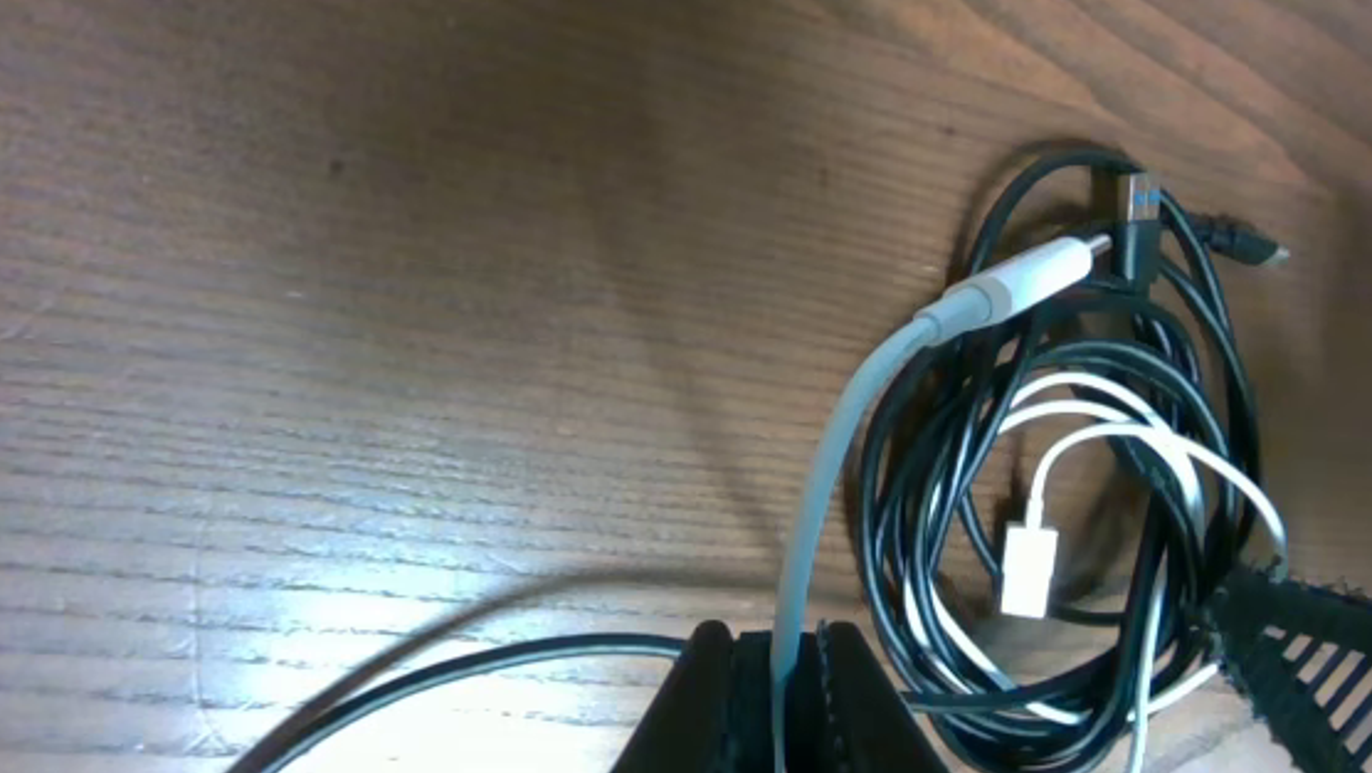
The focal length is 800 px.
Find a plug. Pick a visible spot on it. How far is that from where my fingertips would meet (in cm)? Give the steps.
Where the fingertips would meet: pixel (773, 672), depth ≈ 9.5 cm
Plug: pixel (1030, 537), depth ≈ 22.6 cm
Forward = object depth − fingertip depth = 22.6 − 9.5 = 13.1 cm
Right of the fingertips ≈ 7.1 cm
Down from the fingertips ≈ 0.8 cm
Straight-line distance = √(forward² + right² + down²) = √(13.1² + 7.1² + 0.8²) = 14.9 cm
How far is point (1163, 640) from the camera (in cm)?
22.5
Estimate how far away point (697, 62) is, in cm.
18.1
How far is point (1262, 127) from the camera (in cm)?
25.7
